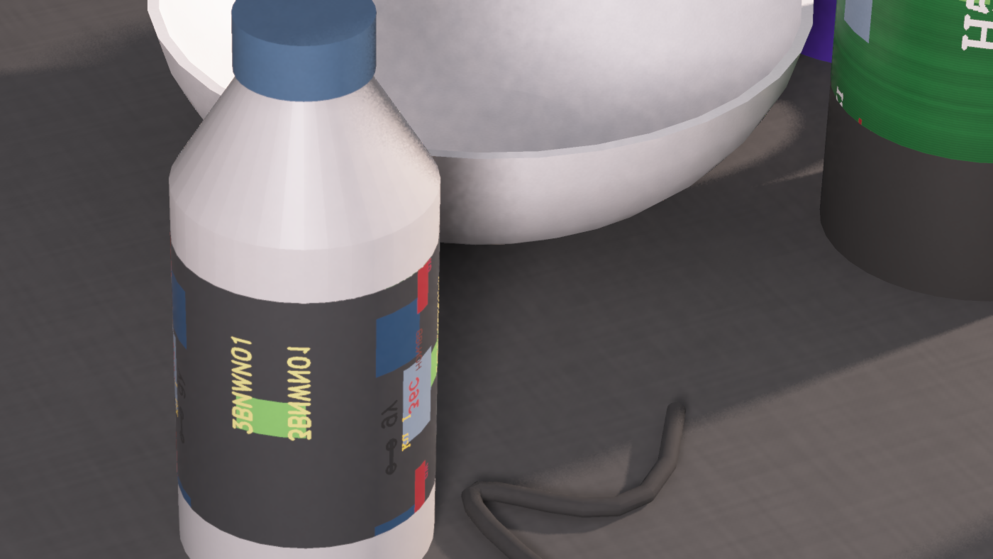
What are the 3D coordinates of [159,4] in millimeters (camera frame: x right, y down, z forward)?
(-86, -70, 911)

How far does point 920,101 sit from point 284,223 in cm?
20.2

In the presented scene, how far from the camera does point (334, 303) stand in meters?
0.747

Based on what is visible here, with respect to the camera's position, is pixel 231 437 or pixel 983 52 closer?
pixel 231 437

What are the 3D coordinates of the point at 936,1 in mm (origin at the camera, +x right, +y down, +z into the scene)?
(105, -66, 858)

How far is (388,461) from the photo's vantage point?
0.776 meters

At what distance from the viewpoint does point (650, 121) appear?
3.141 feet

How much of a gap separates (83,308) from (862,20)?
0.204 m

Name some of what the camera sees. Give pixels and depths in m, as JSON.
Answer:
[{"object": "bowl", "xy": [548, 97], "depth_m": 0.972}]

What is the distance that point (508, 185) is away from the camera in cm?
85.7

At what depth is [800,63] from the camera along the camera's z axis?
1000 mm

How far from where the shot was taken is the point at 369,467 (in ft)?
2.536

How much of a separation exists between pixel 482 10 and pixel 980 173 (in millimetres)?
173

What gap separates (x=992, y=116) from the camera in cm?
87.0

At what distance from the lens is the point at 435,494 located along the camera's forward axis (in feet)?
2.702

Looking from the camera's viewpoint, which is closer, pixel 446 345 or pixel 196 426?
pixel 196 426

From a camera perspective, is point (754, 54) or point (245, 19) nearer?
point (245, 19)

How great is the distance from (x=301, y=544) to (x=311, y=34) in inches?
4.60
